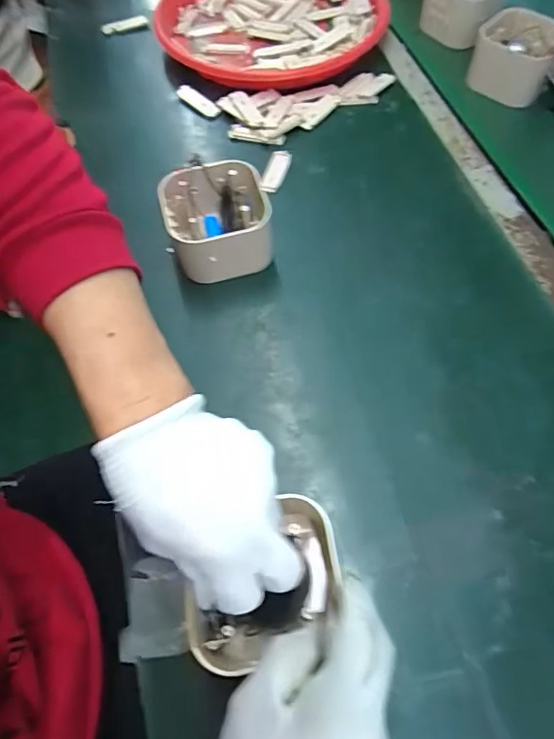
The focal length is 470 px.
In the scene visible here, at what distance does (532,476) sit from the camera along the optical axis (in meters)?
0.34

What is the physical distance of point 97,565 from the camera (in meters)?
0.51

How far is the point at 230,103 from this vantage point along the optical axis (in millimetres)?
542

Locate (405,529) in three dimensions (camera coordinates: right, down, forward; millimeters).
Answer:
(92, 114, 336)

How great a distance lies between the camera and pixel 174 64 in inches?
22.90

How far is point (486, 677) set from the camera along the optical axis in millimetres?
294

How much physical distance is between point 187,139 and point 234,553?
47.0 cm

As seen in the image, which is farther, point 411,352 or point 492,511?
point 411,352

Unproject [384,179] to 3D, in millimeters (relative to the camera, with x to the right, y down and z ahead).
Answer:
(116, -204, 497)

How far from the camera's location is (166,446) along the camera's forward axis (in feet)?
0.79

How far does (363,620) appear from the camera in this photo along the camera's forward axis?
0.24 meters

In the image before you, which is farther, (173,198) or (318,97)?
(318,97)

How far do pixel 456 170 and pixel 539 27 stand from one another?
21.6 centimetres

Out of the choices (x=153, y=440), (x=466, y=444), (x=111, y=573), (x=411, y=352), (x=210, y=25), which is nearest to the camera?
(x=153, y=440)

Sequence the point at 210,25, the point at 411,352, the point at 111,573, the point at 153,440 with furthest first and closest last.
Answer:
the point at 210,25 → the point at 111,573 → the point at 411,352 → the point at 153,440

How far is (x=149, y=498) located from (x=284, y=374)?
185 millimetres

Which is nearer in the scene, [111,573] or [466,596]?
[466,596]

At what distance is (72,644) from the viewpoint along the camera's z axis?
38.5 cm

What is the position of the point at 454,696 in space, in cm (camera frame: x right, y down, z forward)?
(11.0, 20.2, 29.0)

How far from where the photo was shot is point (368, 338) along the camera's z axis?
1.316 ft

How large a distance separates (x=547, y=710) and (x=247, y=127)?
575 millimetres

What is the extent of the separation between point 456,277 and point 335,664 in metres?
0.33

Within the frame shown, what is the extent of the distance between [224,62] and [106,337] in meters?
0.49
